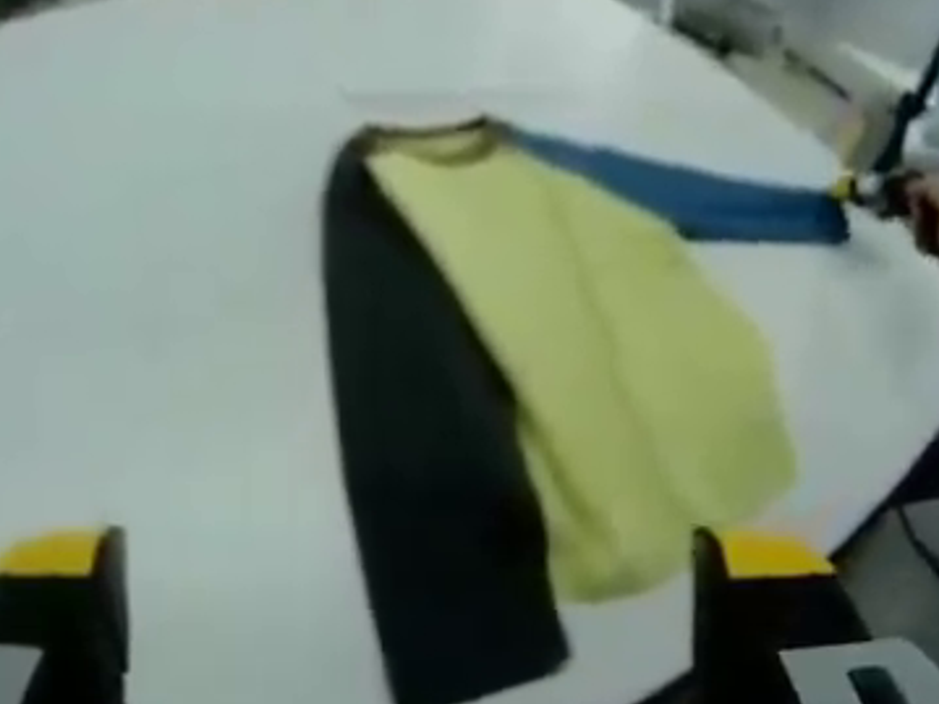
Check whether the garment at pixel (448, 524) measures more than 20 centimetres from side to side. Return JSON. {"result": false}
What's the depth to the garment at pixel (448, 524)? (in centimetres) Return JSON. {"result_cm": 27.0}
